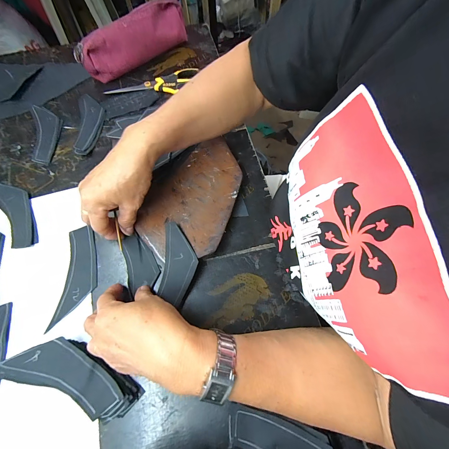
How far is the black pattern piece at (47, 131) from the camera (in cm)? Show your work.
Opposite edges: (44, 107), (45, 165)
True span ≈ 10.3 cm
Span in the image = √((45 - 44)² + (165 - 107)²) = 58 px
Focal length ≈ 230 px
Depth = focal length · true span / span in the image = 230 · 10.3 / 58 = 40.8 cm
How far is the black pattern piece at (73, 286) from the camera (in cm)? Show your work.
Opposite edges: (75, 229), (50, 329)
True span ≈ 14.2 cm
Span in the image = √((75 - 50)² + (329 - 229)²) = 103 px
Depth = focal length · true span / span in the image = 230 · 14.2 / 103 = 31.7 cm
